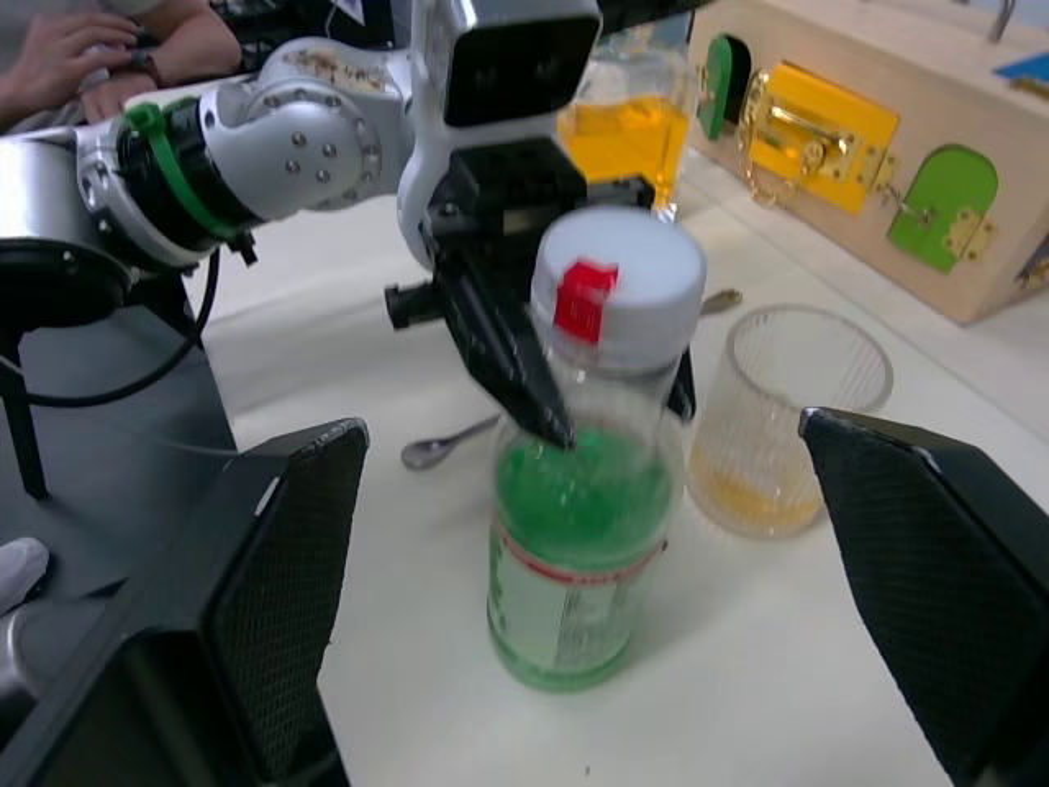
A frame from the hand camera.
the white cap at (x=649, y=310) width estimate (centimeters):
3.7
